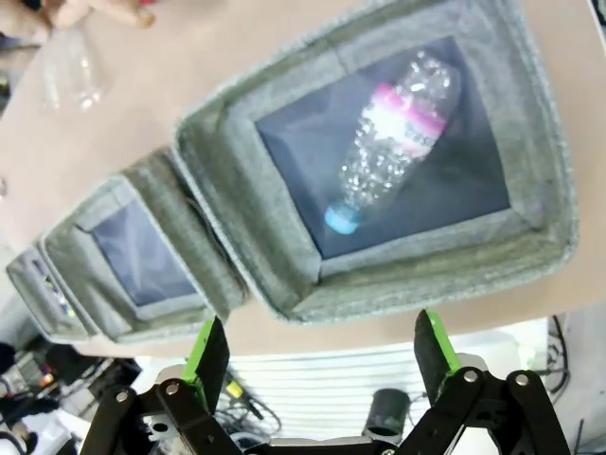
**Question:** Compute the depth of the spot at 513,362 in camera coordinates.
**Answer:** Approx. 44.1cm.

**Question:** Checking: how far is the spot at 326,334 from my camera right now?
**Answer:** Approx. 43.2cm.

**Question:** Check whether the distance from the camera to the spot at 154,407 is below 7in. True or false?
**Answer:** True.

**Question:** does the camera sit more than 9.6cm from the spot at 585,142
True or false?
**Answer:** True.

